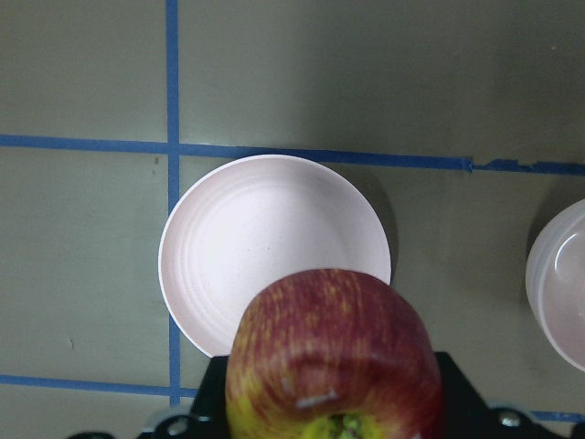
### Work out how far the spot at pixel <87, 137> is from the camera's viewpoint.
A. 14.7 inches
B. 21.5 inches
C. 10.1 inches
D. 7.0 inches
A.

### Estimate depth: the spot at pixel <104, 66>.
A. 14.2 inches
B. 72.1 inches
C. 42.0 inches
D. 24.4 inches
A.

### In the actual world, the spot at pixel <104, 66> is how far from the spot at pixel <14, 158>?
A. 4.8 inches
B. 1.9 inches
C. 3.0 inches
D. 7.5 inches
A.

### Which one is less deep in the scene, the spot at pixel <260, 309> or the spot at pixel <389, 105>?
A. the spot at pixel <260, 309>
B. the spot at pixel <389, 105>
A.

### what depth is the spot at pixel <427, 422> at
A. 10.4 inches
B. 4.8 inches
B.

### Depth to the spot at pixel <412, 85>, please.
A. 6.9 inches
B. 28.0 inches
C. 13.9 inches
D. 56.4 inches
C.

### If you measured straight from the spot at pixel <87, 137> to the spot at pixel <427, 422> with a ruler, what would you get?
A. 14.2 inches
B. 20.5 inches
A.

